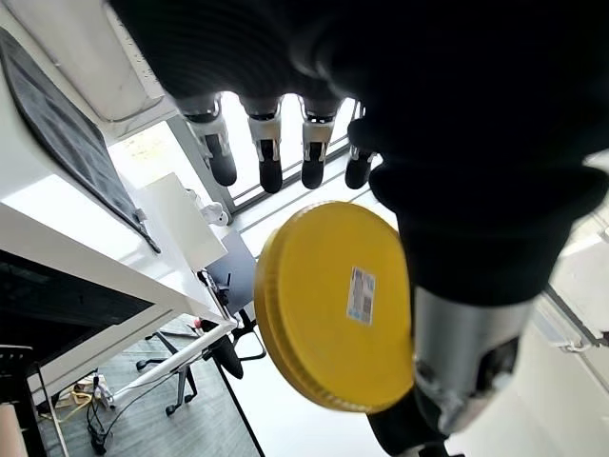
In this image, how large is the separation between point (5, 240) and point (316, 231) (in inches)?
9.39

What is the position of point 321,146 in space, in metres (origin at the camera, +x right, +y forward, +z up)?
(0.006, 0.150, 0.050)

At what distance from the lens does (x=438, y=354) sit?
82 millimetres

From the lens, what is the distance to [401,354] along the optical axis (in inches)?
10.32

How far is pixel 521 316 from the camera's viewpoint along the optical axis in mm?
67

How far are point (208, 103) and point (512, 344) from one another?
117mm

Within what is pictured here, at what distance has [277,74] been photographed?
73 millimetres

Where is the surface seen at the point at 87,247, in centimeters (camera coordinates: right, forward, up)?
(-20.8, 27.7, -0.3)

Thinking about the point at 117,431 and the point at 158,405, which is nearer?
the point at 117,431

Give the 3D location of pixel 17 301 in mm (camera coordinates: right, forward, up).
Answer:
(-350, 352, -69)

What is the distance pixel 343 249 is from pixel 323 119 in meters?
0.15

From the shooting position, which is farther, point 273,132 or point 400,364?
point 400,364

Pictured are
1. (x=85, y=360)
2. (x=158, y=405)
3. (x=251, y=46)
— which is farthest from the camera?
(x=158, y=405)

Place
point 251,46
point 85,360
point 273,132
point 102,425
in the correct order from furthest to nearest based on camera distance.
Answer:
1. point 102,425
2. point 85,360
3. point 273,132
4. point 251,46

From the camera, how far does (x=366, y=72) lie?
2.00 inches

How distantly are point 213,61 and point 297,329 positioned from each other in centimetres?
18.7

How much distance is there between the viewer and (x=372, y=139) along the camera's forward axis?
0.191 ft

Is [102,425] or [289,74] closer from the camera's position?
[289,74]

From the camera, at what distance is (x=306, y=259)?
0.789 feet

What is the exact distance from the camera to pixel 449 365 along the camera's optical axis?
8.2 centimetres

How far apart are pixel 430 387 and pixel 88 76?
2.916 feet

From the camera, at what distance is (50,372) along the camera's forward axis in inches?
21.94

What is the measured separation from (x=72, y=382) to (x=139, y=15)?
2.759ft
